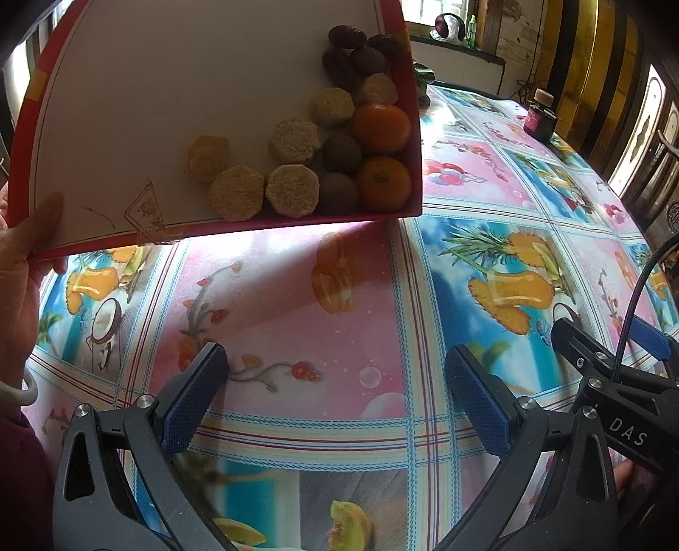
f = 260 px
[request] 0.063 m — is pixel (399, 257) closer than that to the camera?
[reply] No.
[request] 0.08 m — is the fruit at (382, 123) closer than that to the camera?
[reply] No.
[request] 0.061 m — is the tilted red box at (414, 141) closer than that to the camera?
[reply] No.
[request] 0.29 m — is pixel (471, 274) closer than that to the camera?
[reply] Yes.
[request] 0.3 m — is pixel (486, 269) closer than that to the camera?
[reply] Yes.
[request] 0.5 m — is pixel (467, 124) closer than that to the camera?
[reply] Yes.
[request] Looking at this photo, would you say pixel (191, 242) is nearer to the camera than pixel (525, 166)?
[reply] Yes.
[request] Let me check the distance from the fruit at (382, 123) to the tilted red box at (414, 141). No need to be exact.
[reply] ~0.02 m.
